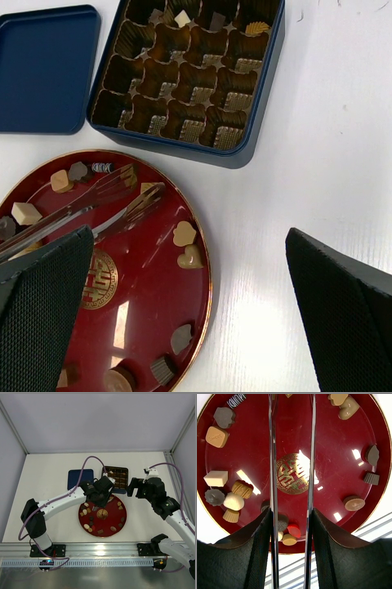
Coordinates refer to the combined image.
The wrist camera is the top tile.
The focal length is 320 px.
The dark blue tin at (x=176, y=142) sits 0.321 m from the camera.
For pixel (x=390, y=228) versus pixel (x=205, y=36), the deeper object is pixel (x=205, y=36).
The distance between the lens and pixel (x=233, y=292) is 0.335 m.
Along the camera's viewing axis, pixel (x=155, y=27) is 0.355 m out.
